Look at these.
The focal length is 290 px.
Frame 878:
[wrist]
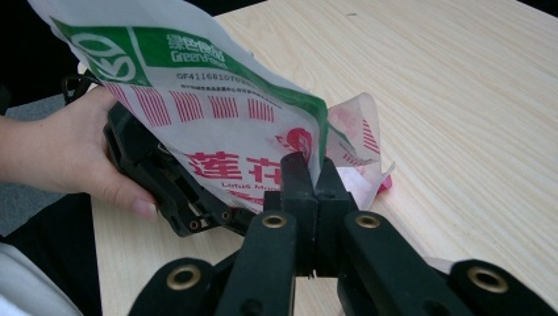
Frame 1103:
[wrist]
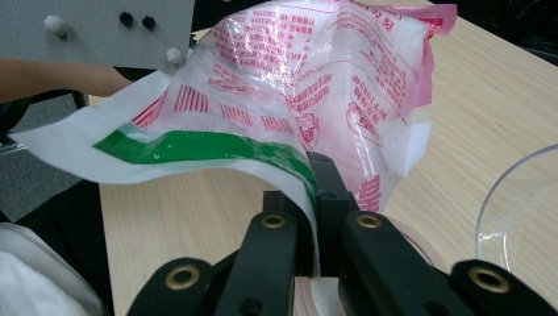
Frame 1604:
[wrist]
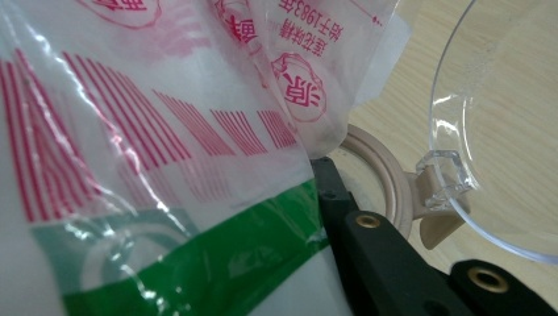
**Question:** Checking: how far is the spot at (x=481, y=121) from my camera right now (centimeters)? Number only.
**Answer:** 23.8

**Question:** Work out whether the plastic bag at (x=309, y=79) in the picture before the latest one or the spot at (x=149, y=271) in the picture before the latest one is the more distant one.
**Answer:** spot at (x=149, y=271) in the picture before the latest one

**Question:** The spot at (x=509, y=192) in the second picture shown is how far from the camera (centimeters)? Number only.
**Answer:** 12.6

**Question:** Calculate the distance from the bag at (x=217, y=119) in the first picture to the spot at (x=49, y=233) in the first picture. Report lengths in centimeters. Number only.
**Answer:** 30.4

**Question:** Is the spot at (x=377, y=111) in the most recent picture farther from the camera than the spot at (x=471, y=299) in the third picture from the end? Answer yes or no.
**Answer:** yes

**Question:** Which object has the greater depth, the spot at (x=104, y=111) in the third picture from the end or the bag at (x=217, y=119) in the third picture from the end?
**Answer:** spot at (x=104, y=111) in the third picture from the end

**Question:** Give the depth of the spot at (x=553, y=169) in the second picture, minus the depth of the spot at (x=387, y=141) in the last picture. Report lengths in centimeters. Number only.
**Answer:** -12.1

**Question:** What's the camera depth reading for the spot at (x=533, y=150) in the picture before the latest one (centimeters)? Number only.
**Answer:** 30.5

